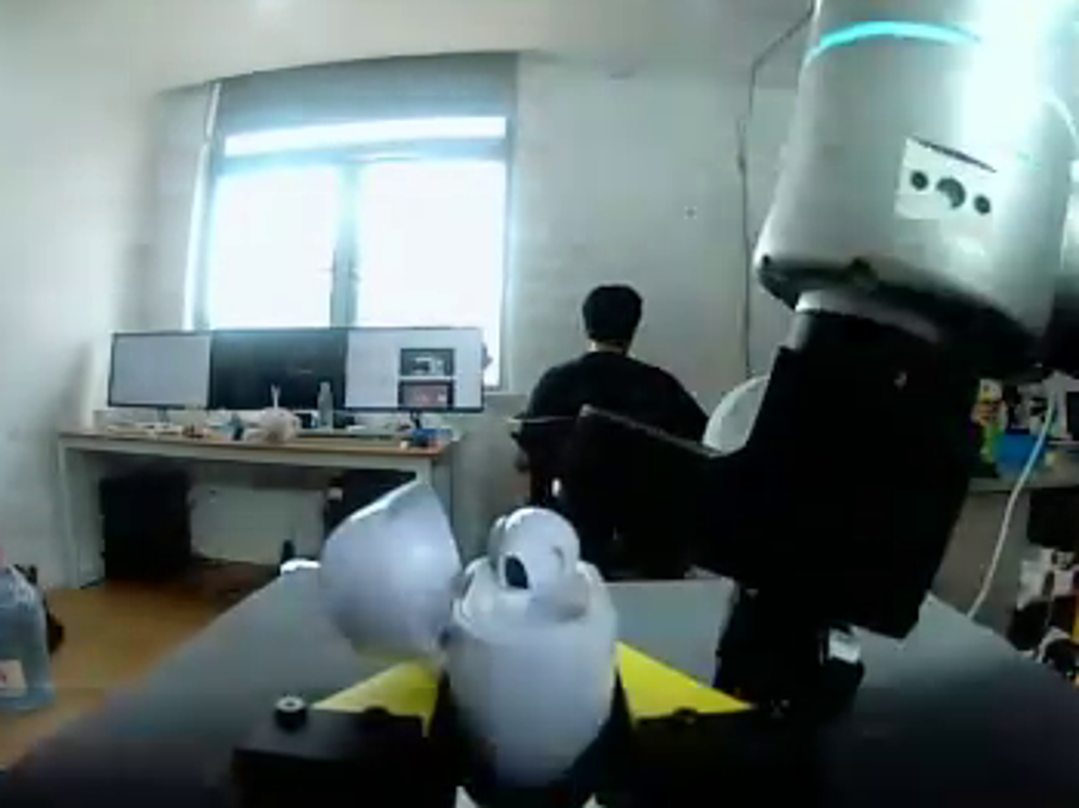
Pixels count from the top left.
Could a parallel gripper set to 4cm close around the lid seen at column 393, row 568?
yes
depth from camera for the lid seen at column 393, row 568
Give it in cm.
9.9cm
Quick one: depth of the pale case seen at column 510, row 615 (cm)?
9.4cm
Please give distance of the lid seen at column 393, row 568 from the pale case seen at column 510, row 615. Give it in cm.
2.0cm
